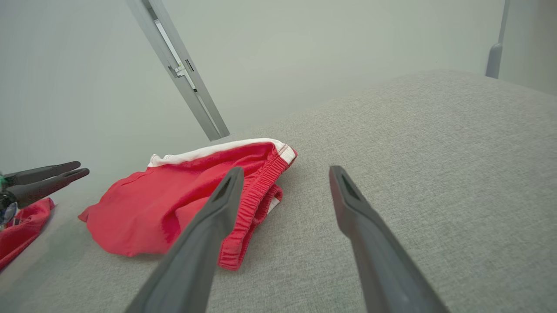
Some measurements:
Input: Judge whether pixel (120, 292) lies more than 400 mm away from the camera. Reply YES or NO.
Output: NO
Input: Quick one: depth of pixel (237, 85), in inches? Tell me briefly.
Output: Pixel (237, 85) sits 25.9 in from the camera.
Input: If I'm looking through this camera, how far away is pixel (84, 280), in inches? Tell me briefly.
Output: The range from the camera to pixel (84, 280) is 8.9 in.
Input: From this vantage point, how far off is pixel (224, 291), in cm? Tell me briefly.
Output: The z-distance from the camera to pixel (224, 291) is 17.1 cm.
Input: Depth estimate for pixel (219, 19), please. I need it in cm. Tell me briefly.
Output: Along the camera's viewing axis, pixel (219, 19) is 56.3 cm out.
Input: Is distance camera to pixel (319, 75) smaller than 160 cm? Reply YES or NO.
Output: YES
